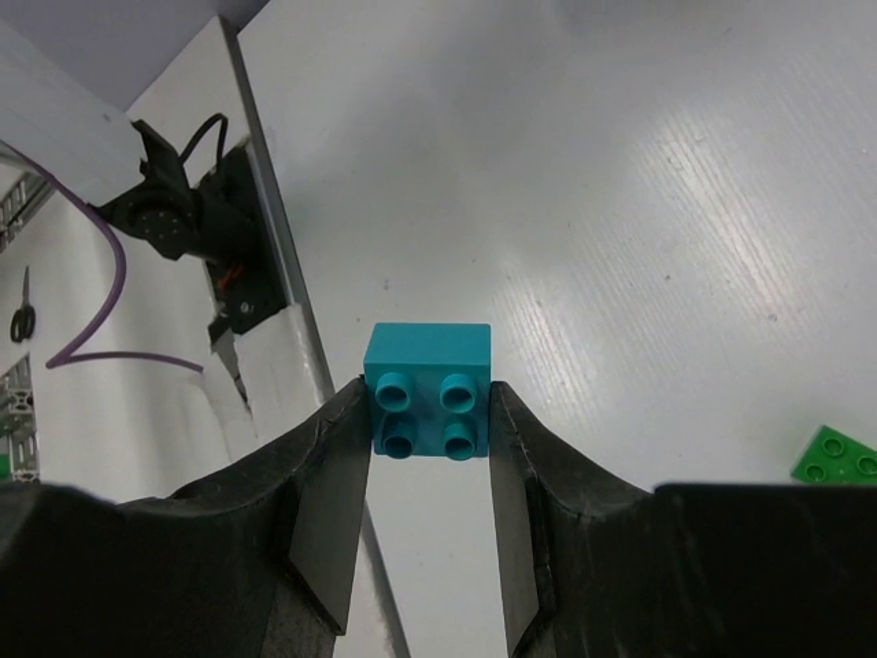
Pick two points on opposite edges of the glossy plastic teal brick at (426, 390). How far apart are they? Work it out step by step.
Actual size ≈ 3.5 cm
Opposite edges: (426, 455), (428, 323)
Apparent size = √((428 − 426)² + (455 − 323)²) = 132 px
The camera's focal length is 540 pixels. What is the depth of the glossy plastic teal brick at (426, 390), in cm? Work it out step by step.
Distance from the camera = focal length × actual size / apparent size = 540 × 3.5 / 132 = 14.3 cm
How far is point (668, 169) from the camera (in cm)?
34.9
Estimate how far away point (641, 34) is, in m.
0.370
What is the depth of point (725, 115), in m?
0.335
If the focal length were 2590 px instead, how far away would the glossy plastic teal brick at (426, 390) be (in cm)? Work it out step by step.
Distance from the camera = focal length × actual size / apparent size = 2590 × 3.5 / 132 = 68.7 cm
